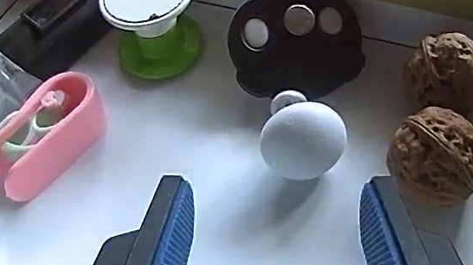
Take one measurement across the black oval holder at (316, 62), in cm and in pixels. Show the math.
Physical size: about 4.5 cm
Edge pixels: (229, 51), (361, 34)
Apparent size = sqrt((361 - 229)^2 + (51 - 34)^2) = 133 px
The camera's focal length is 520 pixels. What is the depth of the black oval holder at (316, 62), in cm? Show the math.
Distance from the camera = focal length * physical size / apparent size = 520 * 4.5 / 133 = 17.6 cm
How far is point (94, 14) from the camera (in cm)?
19.6
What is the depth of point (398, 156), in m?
0.145
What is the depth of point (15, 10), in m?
0.222
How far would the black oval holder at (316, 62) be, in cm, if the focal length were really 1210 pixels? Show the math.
Distance from the camera = focal length * physical size / apparent size = 1210 * 4.5 / 133 = 40.9 cm
